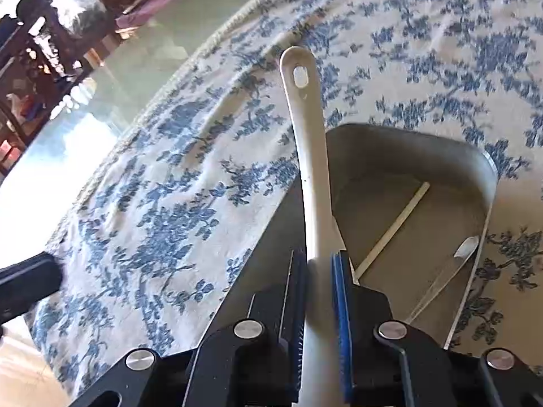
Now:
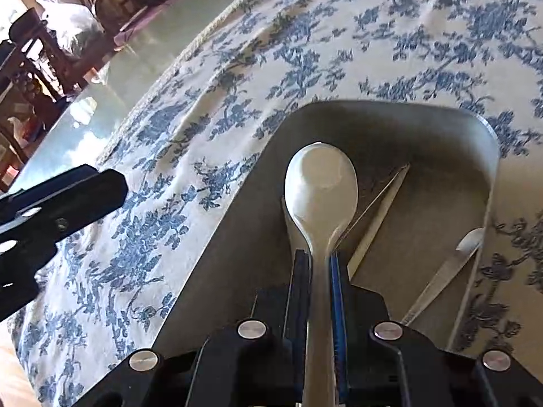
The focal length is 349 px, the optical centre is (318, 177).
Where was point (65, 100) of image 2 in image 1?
[66, 80]
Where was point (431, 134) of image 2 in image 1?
[442, 159]
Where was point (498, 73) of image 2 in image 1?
[498, 104]
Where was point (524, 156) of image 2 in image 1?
[514, 180]
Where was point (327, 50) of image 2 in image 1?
[346, 65]
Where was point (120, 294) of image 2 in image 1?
[151, 280]
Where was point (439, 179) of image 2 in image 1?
[444, 194]
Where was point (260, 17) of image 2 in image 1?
[278, 21]
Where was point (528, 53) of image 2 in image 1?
[525, 88]
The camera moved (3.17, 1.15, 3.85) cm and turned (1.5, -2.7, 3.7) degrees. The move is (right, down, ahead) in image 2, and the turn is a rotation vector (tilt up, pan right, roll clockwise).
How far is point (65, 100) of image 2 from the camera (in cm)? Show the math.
In image 1: (66, 80)
Lens distortion: too large to triangulate
Depth by eye ≈ 105.8 cm
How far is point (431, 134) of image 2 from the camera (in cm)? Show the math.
In image 1: (442, 159)
Lens distortion: too large to triangulate
Depth by eye ≈ 18.2 cm
